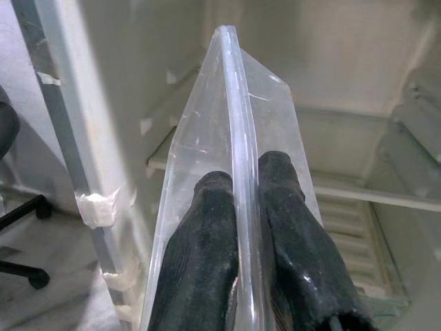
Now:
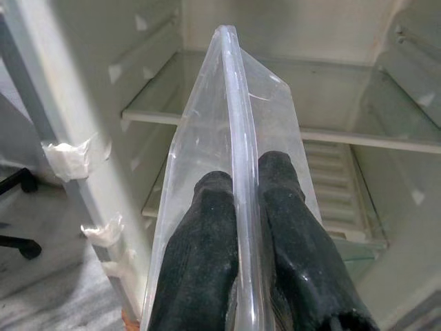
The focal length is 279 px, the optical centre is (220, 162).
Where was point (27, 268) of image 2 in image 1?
[33, 299]
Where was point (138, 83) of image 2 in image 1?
[164, 130]
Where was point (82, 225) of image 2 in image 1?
[101, 269]
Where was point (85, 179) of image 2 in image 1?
[110, 227]
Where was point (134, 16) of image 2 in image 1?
[165, 71]
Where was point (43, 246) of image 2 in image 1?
[52, 275]
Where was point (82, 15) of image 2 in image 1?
[122, 78]
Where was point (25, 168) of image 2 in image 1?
[42, 195]
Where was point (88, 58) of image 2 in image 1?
[124, 115]
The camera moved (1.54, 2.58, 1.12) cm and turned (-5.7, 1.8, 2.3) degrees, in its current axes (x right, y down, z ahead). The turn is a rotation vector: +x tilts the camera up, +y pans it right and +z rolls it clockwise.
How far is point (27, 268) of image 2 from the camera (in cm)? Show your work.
In image 1: (33, 299)
Lens distortion: small
Without the rotation = (33, 299) rotated by (5.7, -1.8, -2.3) degrees = (34, 276)
Disparity in y = 276 - 268 = 8 px, too small to triangulate
Estimated depth ≈ 84.9 cm
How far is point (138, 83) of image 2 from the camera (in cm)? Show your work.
In image 1: (164, 130)
Lens distortion: small
Without the rotation = (164, 130) rotated by (5.7, -1.8, -2.3) degrees = (152, 104)
Disparity in y = 104 - 83 = 21 px
Pixels from centre = 104 - 162 = -58 px
Depth = (focal length × move down - pixels from centre × move ahead) / disparity = (279 × 2.58 - (-58) × 1.12) / 21 = (719.82 - (-64.96)) / 21 = 784.78 / 21 = 37.4 cm
